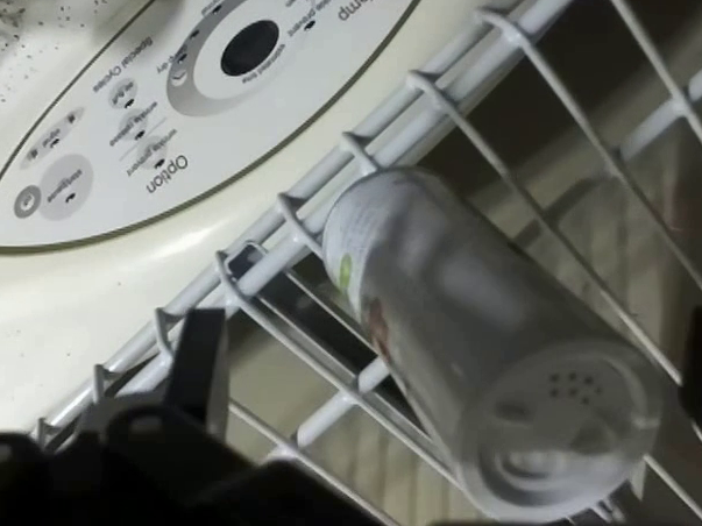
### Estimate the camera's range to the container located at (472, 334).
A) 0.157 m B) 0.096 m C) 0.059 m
A

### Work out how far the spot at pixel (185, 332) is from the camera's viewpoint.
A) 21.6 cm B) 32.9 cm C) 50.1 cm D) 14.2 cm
D

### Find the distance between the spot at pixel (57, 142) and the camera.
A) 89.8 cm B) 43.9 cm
B

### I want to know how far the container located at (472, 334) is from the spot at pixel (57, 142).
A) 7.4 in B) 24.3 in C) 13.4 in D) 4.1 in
C

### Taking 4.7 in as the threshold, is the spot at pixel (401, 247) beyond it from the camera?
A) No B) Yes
B

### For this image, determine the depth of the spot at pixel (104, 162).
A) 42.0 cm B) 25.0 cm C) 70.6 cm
A

